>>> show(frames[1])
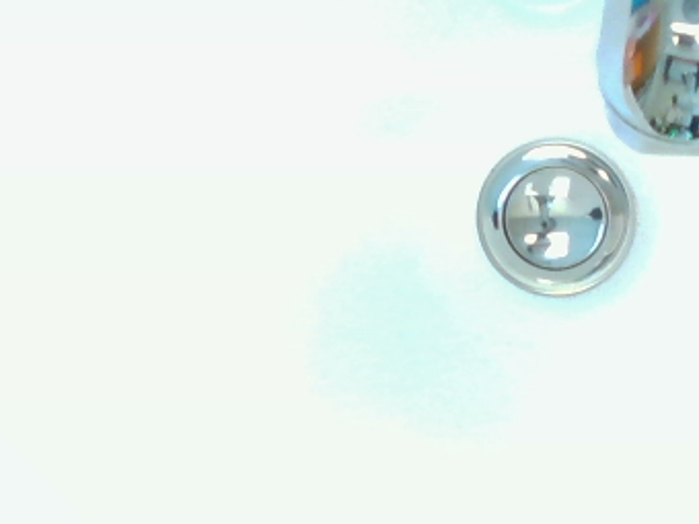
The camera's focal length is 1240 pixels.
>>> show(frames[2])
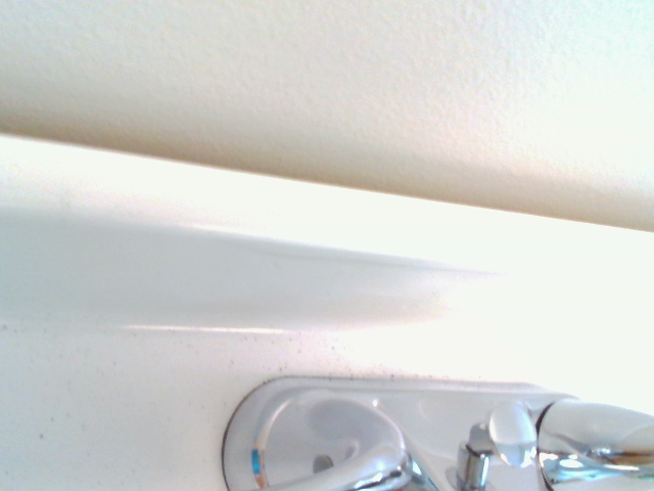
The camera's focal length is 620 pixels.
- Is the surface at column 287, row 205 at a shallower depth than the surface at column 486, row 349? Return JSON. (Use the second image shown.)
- {"value": true}
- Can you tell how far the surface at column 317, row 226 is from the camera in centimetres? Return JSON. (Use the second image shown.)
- {"value_cm": 16.2}
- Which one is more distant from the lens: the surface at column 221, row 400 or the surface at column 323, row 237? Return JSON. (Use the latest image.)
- {"value": "surface at column 221, row 400"}
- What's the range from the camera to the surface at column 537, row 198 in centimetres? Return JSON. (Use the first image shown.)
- {"value_cm": 52.2}
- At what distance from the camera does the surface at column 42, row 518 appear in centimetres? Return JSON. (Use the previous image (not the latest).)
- {"value_cm": 52.9}
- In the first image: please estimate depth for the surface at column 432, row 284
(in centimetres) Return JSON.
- {"value_cm": 53.0}
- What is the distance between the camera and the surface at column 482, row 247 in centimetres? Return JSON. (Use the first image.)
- {"value_cm": 52.9}
